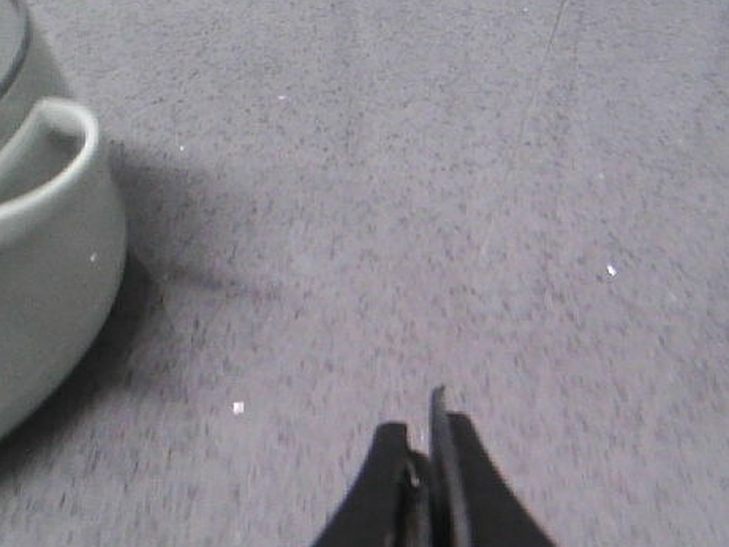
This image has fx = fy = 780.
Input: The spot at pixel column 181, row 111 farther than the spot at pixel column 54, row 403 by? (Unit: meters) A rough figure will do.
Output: 0.15 m
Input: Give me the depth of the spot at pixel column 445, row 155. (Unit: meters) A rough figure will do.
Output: 0.45 m
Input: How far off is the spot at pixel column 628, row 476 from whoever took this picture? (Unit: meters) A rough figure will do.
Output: 0.30 m
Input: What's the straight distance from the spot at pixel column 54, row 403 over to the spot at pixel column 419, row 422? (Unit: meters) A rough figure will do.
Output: 0.16 m
